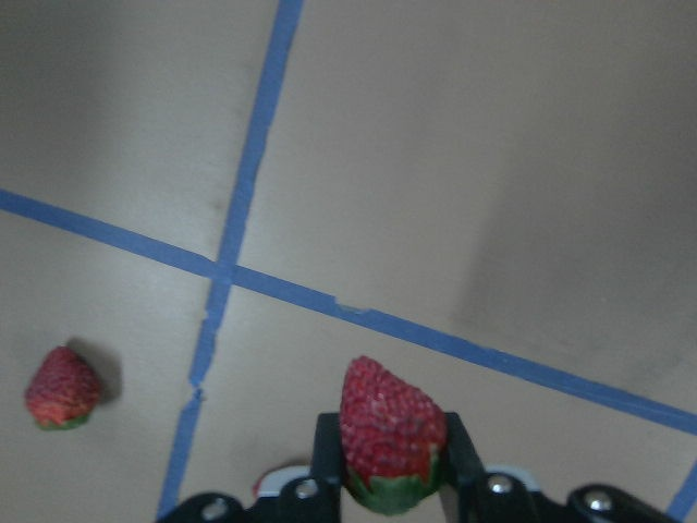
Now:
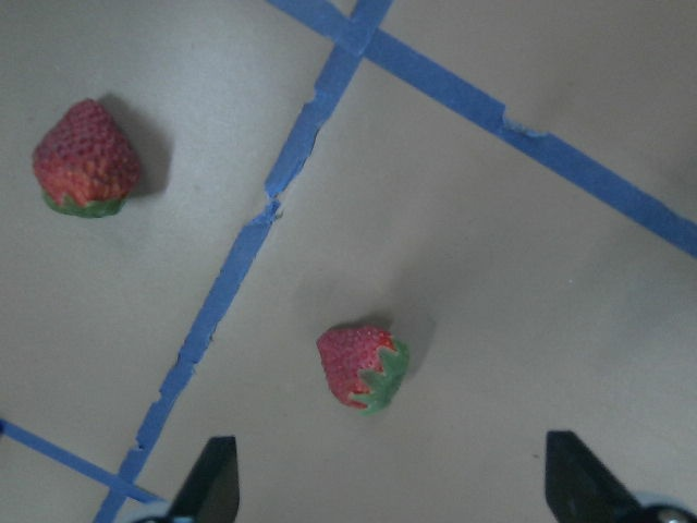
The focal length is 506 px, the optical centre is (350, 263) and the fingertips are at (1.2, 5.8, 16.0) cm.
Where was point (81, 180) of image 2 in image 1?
[56, 408]
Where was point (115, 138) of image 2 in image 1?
[77, 373]
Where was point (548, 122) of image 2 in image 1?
[367, 302]
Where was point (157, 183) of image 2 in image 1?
[115, 391]
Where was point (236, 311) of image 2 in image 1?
[191, 474]
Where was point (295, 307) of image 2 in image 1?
[232, 464]
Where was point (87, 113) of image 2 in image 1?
[56, 359]
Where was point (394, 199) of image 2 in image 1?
[280, 372]
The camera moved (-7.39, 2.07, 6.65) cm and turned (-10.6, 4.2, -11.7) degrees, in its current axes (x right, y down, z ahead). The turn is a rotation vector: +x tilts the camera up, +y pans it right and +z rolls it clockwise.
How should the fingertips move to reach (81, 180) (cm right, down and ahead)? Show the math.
Same point in image 1: (56, 408)
Lens distortion: small
Corrected for the turn = (56, 408) rotated by (10.6, -4.2, 11.7) degrees = (-2, 249)
Disparity in x = -2 − 81 = -83 px
Pixels from centre = -2 − 350 = -352 px
Depth = (focal length × move right − pixels from centre × move ahead) / disparity = (506 × (-7.39) − (-352) × 6.65) / (-83) = (-3739.34 − (-2340.8)) / (-83) = -1398.54 / (-83) = 16.8 cm
Right of the camera = (x − centre x) × depth / focal length = (81 − 350) × 16.8 / 506 = -8.9 cm
Down from the camera = (y − centre y) × depth / focal length = (180 − 263) × 16.8 / 506 = -2.8 cm
From the fingertips = (right, down, depth) − fingertips = (-8.9, -2.8, 16.8) − (1.2, 5.8, 16.0) = (-10.1, -8.6, 0.8) cm
Between the fingers? no
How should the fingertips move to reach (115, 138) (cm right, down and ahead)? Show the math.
Same point in image 1: (77, 373)
Lens distortion: small
Corrected for the turn = (77, 373) rotated by (10.6, -4.2, 11.7) degrees = (23, 218)
Disparity in x = 23 − 115 = -92 px
Pixels from centre = 23 − 350 = -327 px
Depth = (focal length × move right − pixels from centre × move ahead) / disparity = (506 × (-7.39) − (-327) × 6.65) / (-92) = (-3739.34 − (-2174.55)) / (-92) = -1564.79 / (-92) = 17.0 cm
Right of the camera = (x − centre x) × depth / focal length = (115 − 350) × 17.0 / 506 = -7.9 cm
Down from the camera = (y − centre y) × depth / focal length = (138 − 263) × 17.0 / 506 = -4.2 cm
From the fingertips = (right, down, depth) − fingertips = (-7.9, -4.2, 17.0) − (1.2, 5.8, 16.0) = (-9.1, -10.0, 1.0) cm
Between the fingers? no
